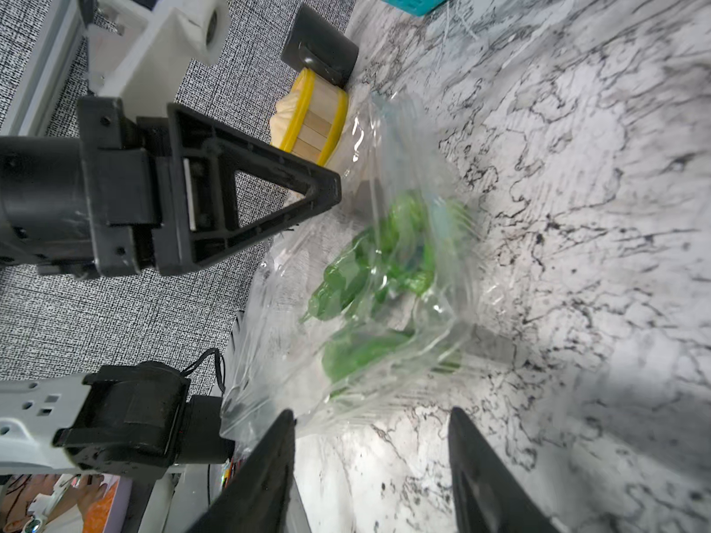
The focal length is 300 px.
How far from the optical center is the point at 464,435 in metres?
0.09

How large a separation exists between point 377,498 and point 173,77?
21.7 centimetres

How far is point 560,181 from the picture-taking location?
0.12 metres

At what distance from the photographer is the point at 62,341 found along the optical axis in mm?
552

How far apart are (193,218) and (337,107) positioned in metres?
0.36

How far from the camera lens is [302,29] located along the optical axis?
432mm

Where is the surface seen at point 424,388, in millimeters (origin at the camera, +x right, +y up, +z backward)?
(35, -57, -149)

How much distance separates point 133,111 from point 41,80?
1.730ft

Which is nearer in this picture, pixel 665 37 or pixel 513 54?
pixel 665 37

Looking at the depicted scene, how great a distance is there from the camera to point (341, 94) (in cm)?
43.5

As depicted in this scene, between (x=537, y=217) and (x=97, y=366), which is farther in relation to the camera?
(x=97, y=366)

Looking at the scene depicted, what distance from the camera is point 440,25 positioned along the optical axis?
0.831 ft

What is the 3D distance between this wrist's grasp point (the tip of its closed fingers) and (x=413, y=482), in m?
0.07

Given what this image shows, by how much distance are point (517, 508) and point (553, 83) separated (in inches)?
6.34

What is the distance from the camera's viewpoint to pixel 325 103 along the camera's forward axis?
41.6 cm

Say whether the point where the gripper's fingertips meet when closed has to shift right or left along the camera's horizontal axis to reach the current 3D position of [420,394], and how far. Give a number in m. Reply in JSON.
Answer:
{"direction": "right", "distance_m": 0.028}

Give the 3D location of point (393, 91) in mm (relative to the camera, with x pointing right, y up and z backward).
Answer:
(39, 168, -301)

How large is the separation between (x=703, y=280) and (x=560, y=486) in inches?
2.74

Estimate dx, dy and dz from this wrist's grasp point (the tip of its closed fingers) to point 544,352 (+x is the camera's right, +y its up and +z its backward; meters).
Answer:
(0.064, 0.019, -0.010)

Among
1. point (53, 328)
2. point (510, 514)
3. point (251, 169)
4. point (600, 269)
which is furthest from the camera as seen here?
point (53, 328)

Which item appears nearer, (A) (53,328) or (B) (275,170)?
(B) (275,170)

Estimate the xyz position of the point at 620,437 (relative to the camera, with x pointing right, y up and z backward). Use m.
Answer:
(0.076, -0.046, -0.083)

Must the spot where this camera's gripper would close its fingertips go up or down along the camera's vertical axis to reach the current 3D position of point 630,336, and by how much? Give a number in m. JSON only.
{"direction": "up", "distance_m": 0.029}

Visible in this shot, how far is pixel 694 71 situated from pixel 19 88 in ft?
2.35

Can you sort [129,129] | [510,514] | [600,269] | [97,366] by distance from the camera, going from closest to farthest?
[510,514], [600,269], [129,129], [97,366]

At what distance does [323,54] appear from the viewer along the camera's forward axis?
1.465ft

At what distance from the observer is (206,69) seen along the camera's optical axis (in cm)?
57.1
